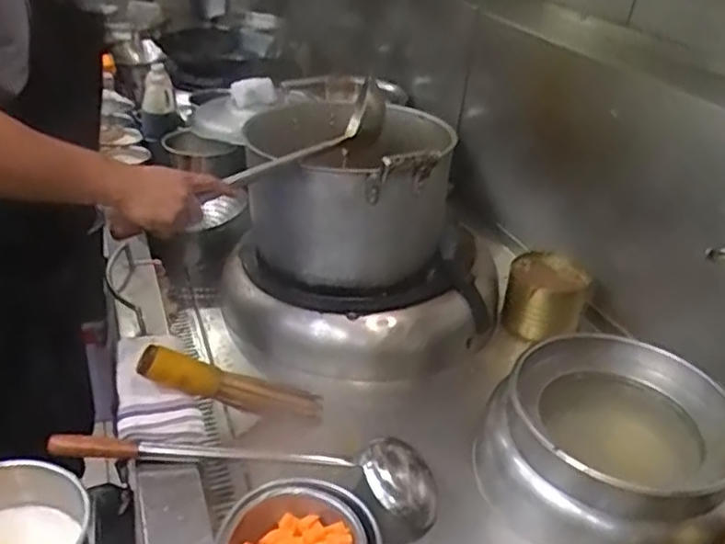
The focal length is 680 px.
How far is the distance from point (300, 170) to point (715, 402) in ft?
2.32

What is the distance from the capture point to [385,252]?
1.21 m

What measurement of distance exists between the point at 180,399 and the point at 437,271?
51.0 cm

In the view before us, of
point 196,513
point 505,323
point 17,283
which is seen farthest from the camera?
point 505,323

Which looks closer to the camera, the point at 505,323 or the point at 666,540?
the point at 666,540

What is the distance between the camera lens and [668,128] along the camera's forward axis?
118.0 centimetres

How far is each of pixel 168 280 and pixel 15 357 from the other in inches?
16.04

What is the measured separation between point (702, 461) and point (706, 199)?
42.6 centimetres

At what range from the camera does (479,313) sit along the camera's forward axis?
1.23 m

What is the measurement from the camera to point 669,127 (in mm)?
1179

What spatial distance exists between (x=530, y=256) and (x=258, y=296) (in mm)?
544

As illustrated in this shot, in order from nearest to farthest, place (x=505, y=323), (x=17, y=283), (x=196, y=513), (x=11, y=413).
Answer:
(x=196, y=513)
(x=17, y=283)
(x=11, y=413)
(x=505, y=323)

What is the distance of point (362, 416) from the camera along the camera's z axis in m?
1.23

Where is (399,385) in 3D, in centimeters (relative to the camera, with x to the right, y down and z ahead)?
(6.7, 20.3, 122.2)

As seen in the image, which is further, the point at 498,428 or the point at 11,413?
the point at 11,413

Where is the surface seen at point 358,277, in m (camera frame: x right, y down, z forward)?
(-0.007, 0.009, 1.214)

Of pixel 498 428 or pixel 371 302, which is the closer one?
pixel 498 428

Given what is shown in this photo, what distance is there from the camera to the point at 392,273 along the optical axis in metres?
1.27

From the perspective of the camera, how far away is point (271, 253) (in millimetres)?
1274

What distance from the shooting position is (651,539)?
0.88m

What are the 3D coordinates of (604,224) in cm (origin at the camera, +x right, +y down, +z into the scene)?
(48.5, -9.5, 136.8)

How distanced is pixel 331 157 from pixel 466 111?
2.556ft

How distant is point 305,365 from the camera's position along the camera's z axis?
1.21 metres
